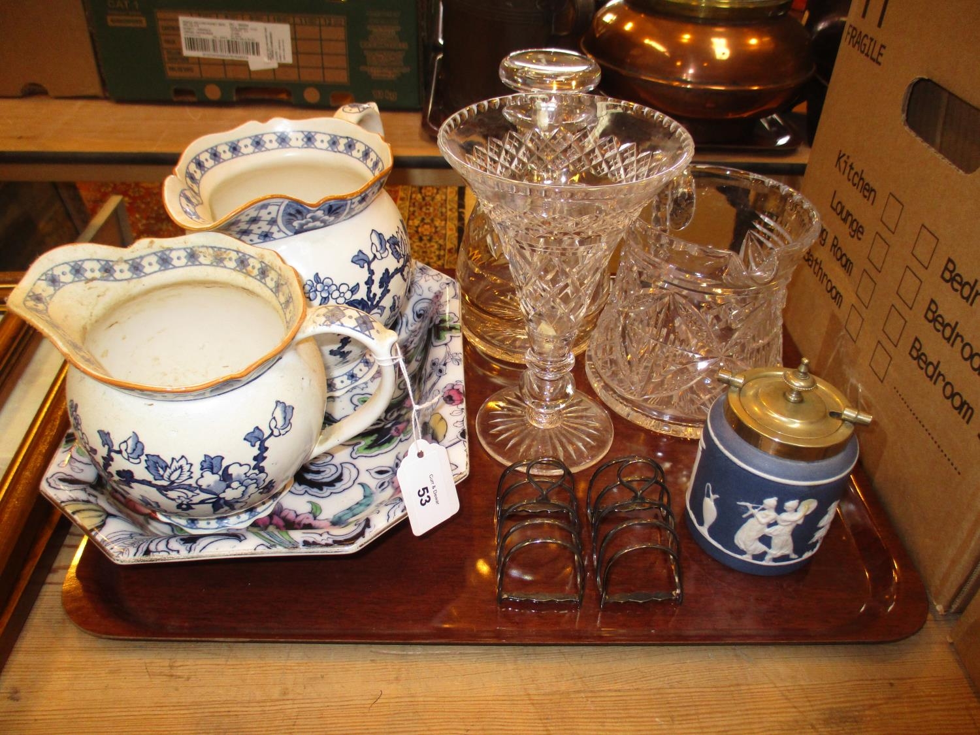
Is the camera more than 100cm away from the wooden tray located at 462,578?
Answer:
nope
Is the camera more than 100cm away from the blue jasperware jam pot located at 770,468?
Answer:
nope
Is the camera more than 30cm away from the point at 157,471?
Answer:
yep
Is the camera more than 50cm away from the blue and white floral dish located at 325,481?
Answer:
yep
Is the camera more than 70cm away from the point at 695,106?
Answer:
yep
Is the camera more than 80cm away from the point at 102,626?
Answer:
nope
